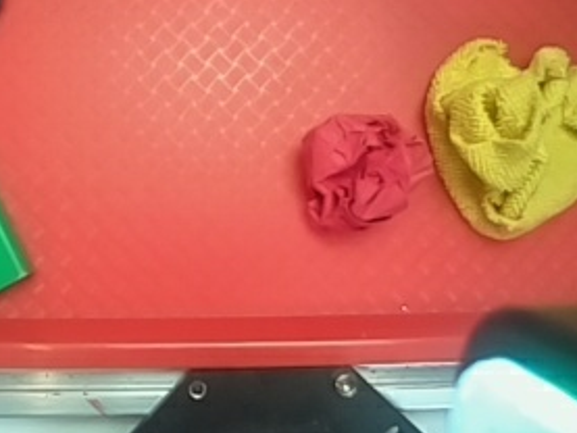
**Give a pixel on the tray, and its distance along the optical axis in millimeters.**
(203, 323), 292mm

